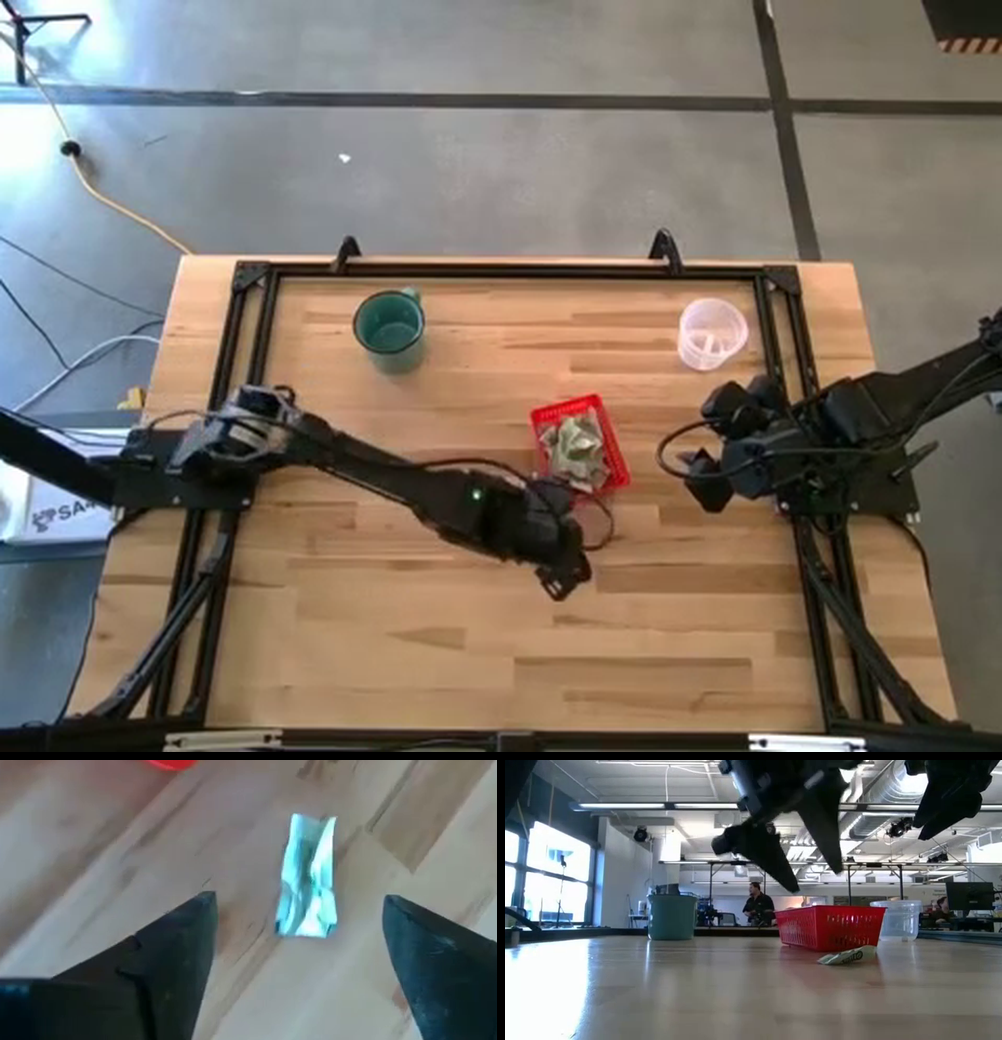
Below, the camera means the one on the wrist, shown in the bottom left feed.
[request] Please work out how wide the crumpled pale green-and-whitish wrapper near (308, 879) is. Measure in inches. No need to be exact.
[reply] 1 in, roughly.
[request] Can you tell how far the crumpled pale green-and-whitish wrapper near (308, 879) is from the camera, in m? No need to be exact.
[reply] 0.19 m, roughly.
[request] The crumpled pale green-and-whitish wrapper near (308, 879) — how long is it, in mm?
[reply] 63 mm, roughly.
